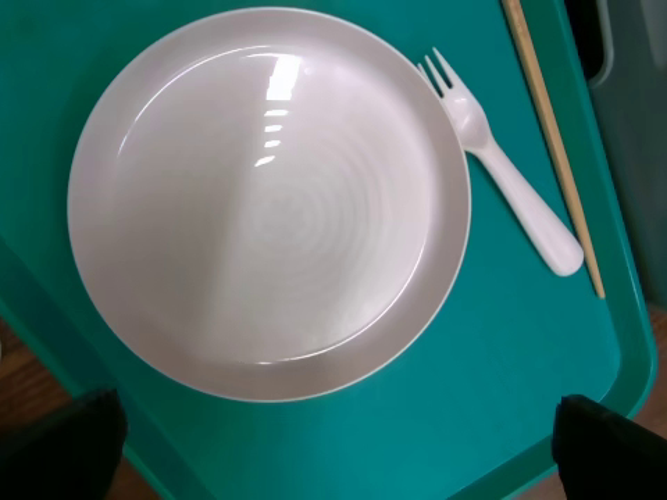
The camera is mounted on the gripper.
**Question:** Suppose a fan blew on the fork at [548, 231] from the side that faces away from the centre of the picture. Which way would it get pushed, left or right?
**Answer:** left

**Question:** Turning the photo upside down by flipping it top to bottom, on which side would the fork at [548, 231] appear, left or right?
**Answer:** right

